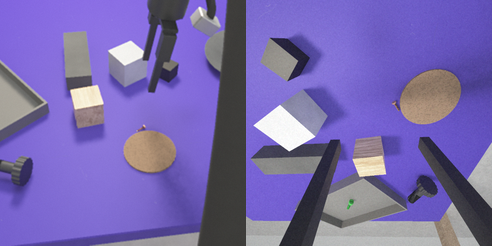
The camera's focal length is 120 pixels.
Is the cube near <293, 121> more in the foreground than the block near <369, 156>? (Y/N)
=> Y
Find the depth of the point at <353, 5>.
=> 0.138 m
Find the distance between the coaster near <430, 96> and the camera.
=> 0.192 m
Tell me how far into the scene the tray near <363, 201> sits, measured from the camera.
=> 0.393 m
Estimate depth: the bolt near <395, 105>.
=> 0.201 m
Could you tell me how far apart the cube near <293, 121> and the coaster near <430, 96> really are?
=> 0.201 m
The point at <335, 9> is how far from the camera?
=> 0.141 m
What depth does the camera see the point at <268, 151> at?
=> 0.250 m
